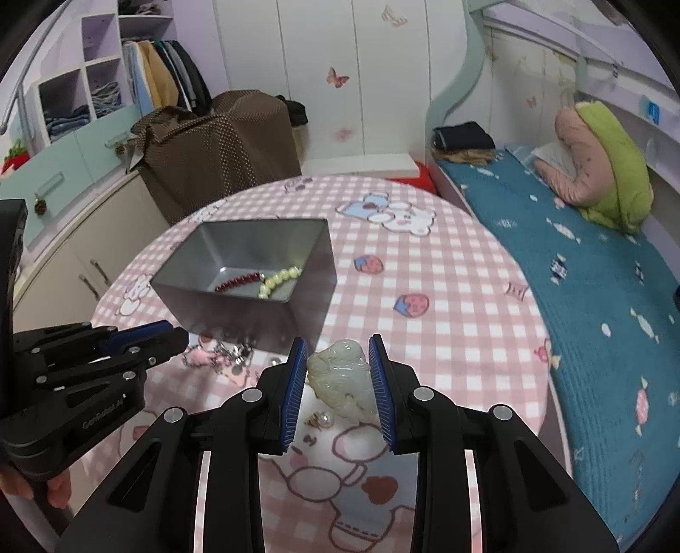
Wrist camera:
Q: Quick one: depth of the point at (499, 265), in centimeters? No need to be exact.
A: 24 centimeters.
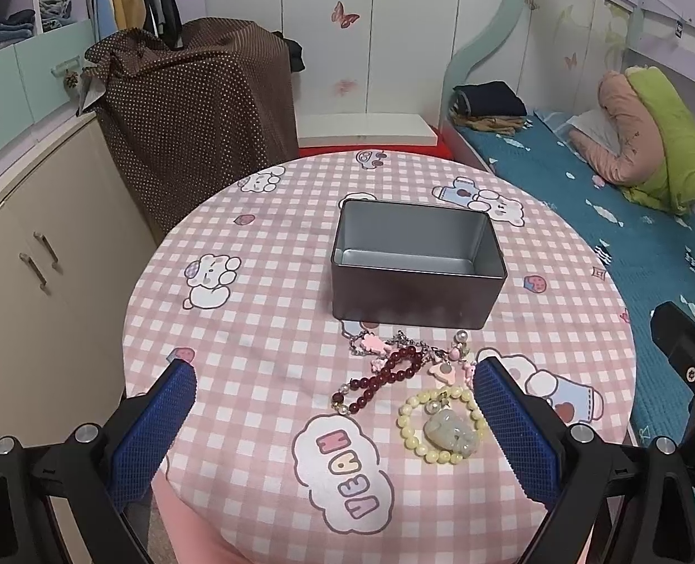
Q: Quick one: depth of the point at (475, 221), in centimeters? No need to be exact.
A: 33 centimeters.
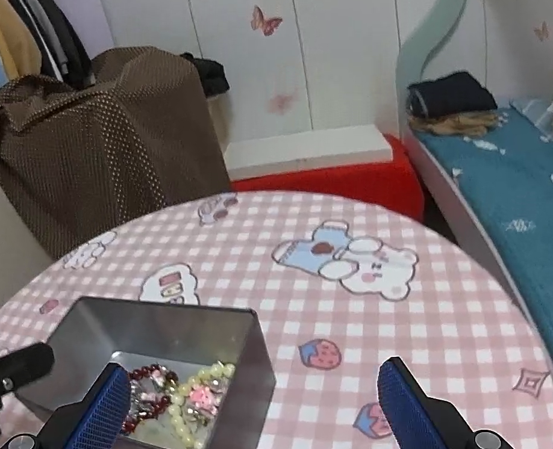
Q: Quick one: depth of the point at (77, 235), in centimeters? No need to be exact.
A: 98 centimeters.
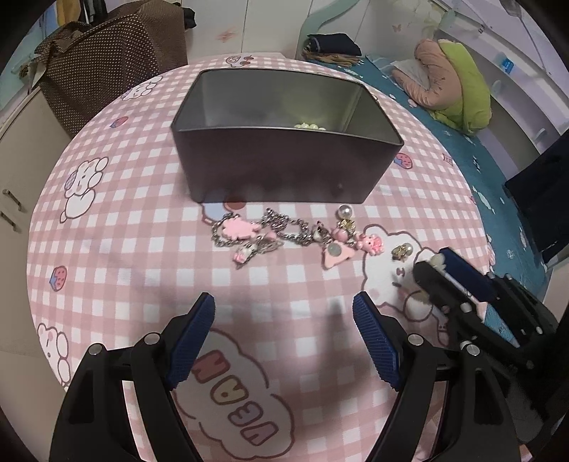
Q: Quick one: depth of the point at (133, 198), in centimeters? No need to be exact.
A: 15 centimeters.
